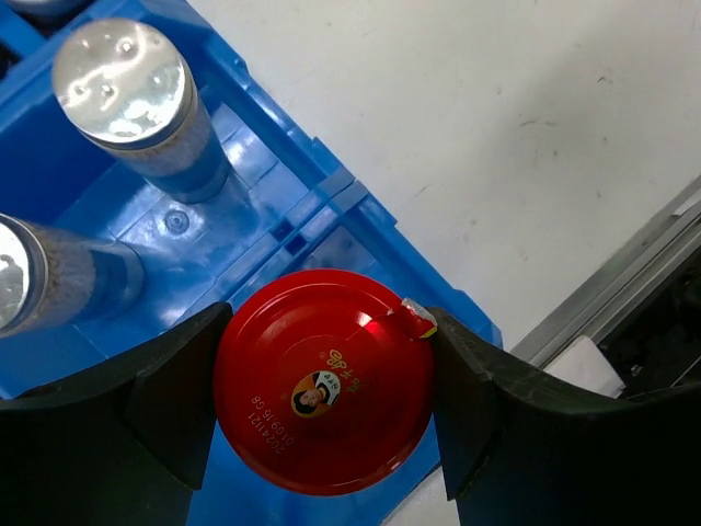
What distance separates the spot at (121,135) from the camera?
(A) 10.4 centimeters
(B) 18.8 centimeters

(B)

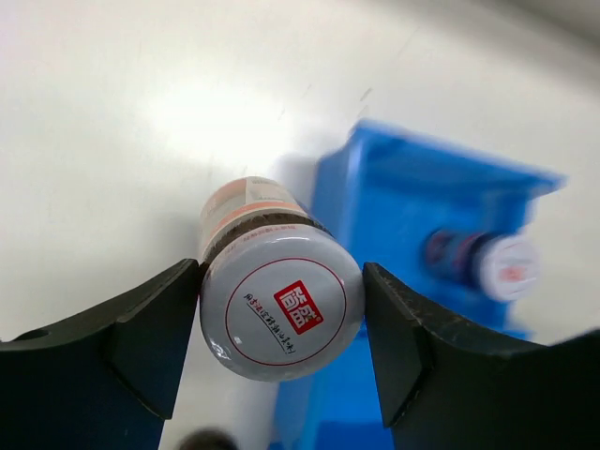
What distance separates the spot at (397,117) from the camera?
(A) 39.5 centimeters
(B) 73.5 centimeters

(A)

